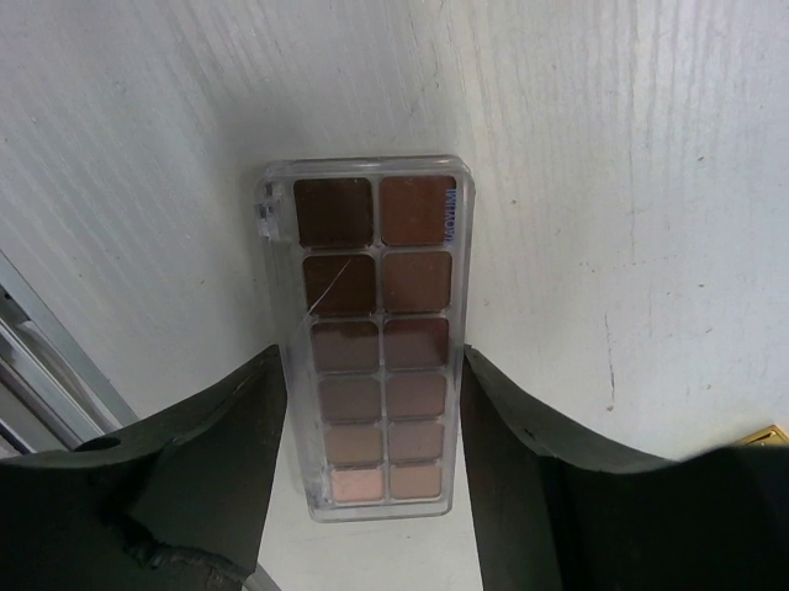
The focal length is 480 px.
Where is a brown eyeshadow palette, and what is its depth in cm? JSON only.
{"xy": [367, 237], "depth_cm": 12.5}
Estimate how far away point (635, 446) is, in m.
0.182
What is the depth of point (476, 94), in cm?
11.3
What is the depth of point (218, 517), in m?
0.088
